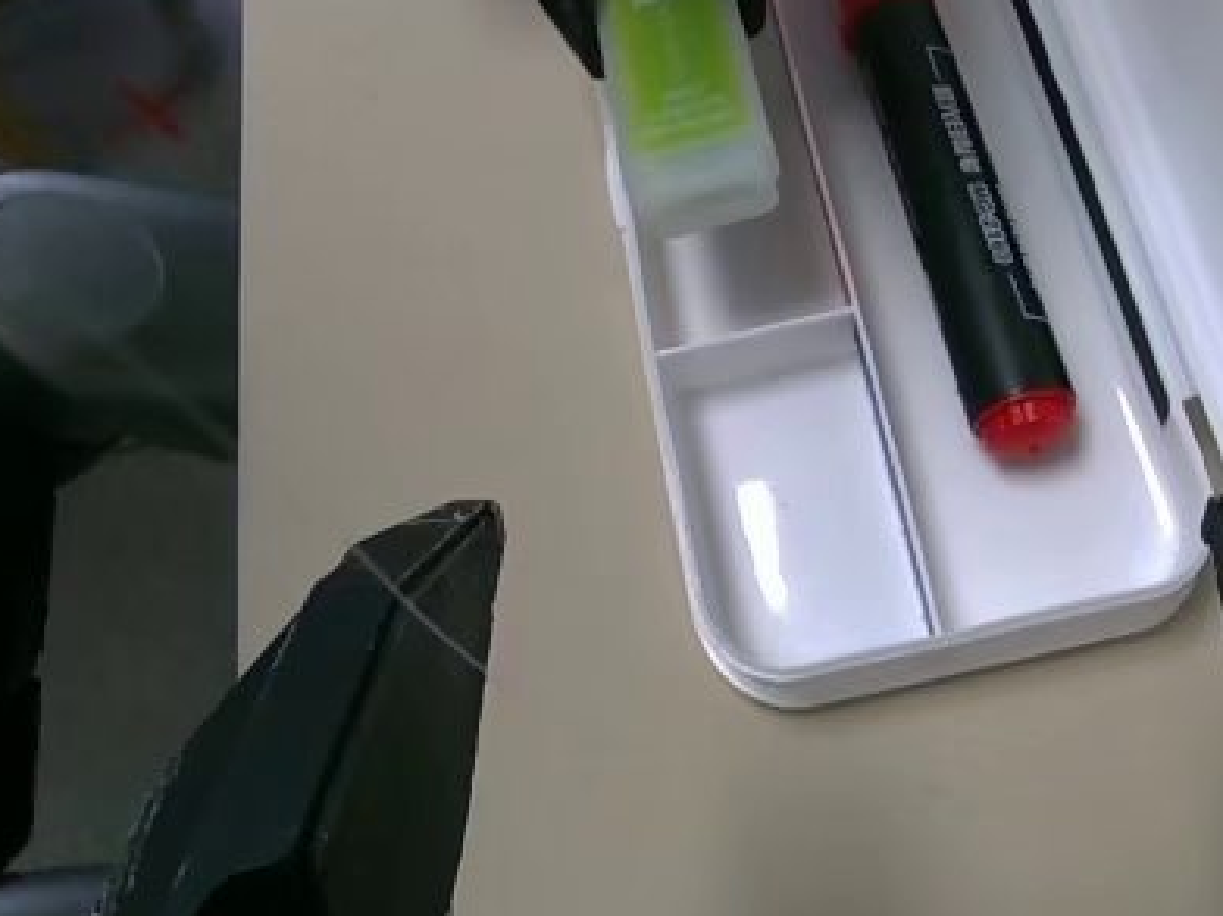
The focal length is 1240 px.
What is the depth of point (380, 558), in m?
0.10
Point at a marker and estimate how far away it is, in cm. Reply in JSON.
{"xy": [1005, 357], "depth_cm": 20.7}
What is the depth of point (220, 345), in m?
0.43
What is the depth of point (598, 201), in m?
0.25
